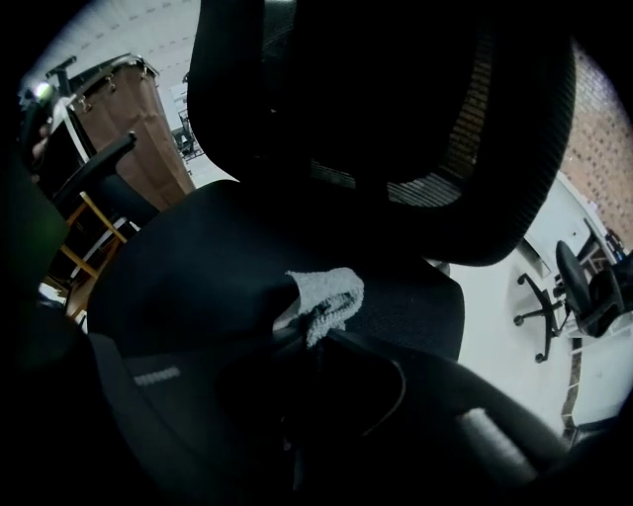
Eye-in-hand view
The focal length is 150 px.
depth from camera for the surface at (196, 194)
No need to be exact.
about 10 inches
